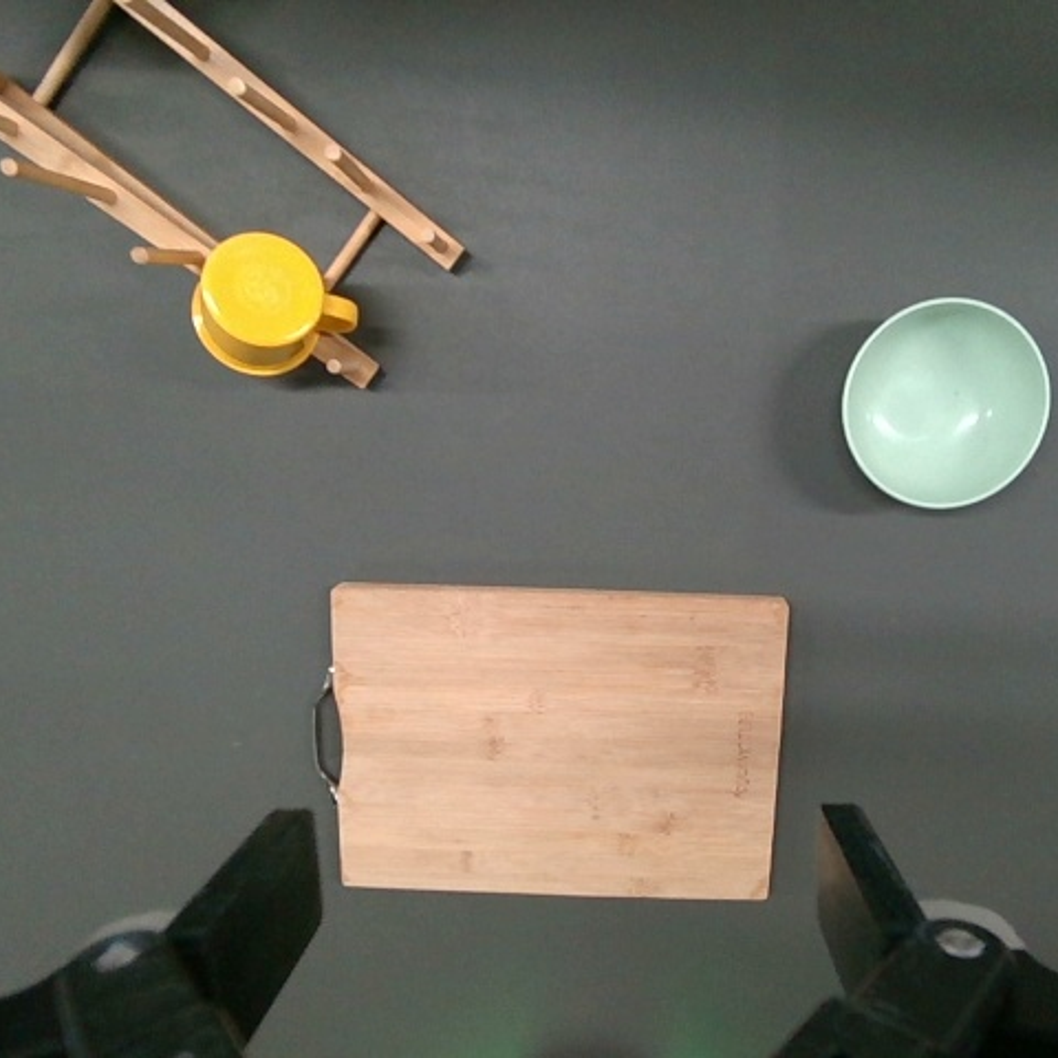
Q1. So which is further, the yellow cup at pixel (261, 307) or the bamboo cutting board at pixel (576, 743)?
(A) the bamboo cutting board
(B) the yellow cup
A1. A

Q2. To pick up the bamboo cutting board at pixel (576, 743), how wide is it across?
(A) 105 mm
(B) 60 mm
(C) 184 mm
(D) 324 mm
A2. D

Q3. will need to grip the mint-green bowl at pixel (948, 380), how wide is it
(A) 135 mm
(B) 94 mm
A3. A

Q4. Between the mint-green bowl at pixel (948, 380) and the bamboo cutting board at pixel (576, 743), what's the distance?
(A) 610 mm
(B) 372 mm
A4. B

